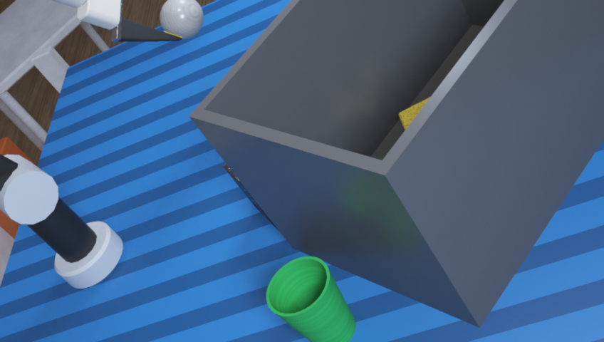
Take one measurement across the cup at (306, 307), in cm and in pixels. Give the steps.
Actual size ≈ 6.1 cm
Endpoints: (283, 320), (340, 290)
Apparent size = sqrt((340 - 283)^2 + (320 - 290)^2) = 64 px
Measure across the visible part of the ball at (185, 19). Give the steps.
Actual size ≈ 5.3 cm
Endpoints: (160, 19), (203, 19)
Apparent size = 203 - 160 = 43 px
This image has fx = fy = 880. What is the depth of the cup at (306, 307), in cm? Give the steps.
Depth = focal length * actual size / apparent size = 880 * 6.1 / 64 = 83.9 cm
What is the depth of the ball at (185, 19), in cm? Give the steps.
Depth = focal length * actual size / apparent size = 880 * 5.3 / 43 = 108.5 cm
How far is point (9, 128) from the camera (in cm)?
326.5
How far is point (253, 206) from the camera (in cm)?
107.2
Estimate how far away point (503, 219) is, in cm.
79.2
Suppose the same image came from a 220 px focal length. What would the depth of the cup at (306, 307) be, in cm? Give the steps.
Depth = focal length * actual size / apparent size = 220 * 6.1 / 64 = 21.0 cm
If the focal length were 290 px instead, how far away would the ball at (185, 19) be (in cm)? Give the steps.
Depth = focal length * actual size / apparent size = 290 * 5.3 / 43 = 35.7 cm
